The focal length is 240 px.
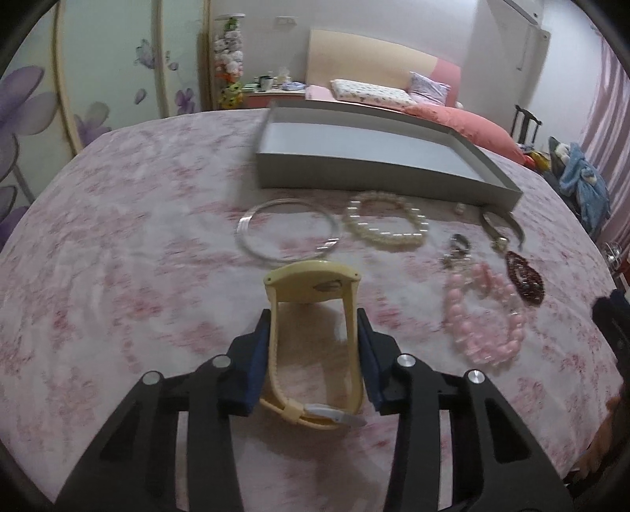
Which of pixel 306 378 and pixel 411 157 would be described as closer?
pixel 306 378

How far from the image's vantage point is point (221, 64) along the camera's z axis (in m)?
1.38

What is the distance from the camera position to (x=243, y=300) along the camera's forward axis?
0.444ft

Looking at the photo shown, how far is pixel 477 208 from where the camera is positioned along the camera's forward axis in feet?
0.76

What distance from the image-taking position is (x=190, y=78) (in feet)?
4.13

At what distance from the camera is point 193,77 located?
129.2 centimetres

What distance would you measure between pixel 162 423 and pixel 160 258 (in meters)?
0.13

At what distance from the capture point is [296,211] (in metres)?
0.19

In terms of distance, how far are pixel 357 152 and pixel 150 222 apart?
240 mm

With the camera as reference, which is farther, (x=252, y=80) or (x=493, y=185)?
(x=252, y=80)

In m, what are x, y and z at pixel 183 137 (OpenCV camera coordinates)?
(-0.189, -0.172, 0.281)

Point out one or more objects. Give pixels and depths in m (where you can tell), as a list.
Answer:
- dark red bead bracelet (526,278)
- silver bangle (288,232)
- metal cuff (502,227): 0.218 m
- empty grey tray (386,175): 0.201 m
- pink floral cloth (118,276): 0.132 m
- cream-yellow wristwatch (313,284): 0.114 m

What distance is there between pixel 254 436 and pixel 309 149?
27.8 centimetres

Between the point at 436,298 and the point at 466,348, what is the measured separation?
0.135 ft

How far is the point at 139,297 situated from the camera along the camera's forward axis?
125mm

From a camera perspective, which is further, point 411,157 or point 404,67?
point 404,67

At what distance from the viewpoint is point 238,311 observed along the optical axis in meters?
0.13

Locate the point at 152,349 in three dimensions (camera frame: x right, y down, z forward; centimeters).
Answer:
(-9.2, 5.2, 10.7)
